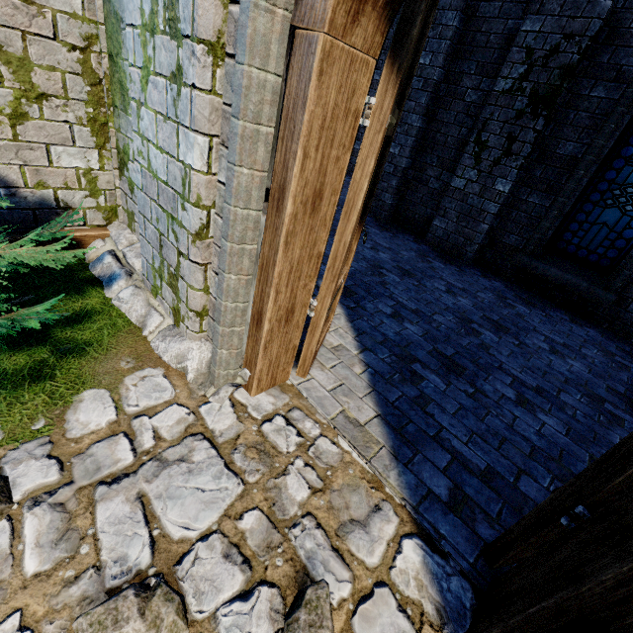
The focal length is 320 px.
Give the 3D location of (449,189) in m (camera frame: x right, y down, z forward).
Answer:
(2.50, -2.38, 5.94)

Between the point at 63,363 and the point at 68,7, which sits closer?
the point at 63,363

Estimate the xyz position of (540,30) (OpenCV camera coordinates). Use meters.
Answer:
(3.22, -4.12, 4.55)

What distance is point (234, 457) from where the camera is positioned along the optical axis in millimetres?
1896

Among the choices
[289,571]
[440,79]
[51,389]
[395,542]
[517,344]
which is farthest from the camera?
[440,79]

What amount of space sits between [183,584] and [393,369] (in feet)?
6.92

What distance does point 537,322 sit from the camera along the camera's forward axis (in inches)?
181

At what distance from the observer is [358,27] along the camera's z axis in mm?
1255

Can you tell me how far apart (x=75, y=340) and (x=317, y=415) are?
188 centimetres

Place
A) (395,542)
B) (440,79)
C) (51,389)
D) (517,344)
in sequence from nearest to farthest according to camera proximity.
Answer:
1. (395,542)
2. (51,389)
3. (517,344)
4. (440,79)

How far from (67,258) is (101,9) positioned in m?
2.15

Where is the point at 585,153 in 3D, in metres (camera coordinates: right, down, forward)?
(3.88, -2.35, 4.57)

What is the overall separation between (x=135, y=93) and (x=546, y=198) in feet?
19.3

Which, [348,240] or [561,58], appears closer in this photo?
[348,240]

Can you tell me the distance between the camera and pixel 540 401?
3.06 meters

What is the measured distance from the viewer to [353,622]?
4.63ft

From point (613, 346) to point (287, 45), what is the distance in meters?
5.69

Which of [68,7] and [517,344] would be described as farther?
[517,344]

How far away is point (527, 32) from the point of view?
15.3 ft

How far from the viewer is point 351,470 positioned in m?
2.01

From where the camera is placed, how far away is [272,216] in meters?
1.64

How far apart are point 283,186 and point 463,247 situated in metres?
5.41

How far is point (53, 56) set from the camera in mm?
2531
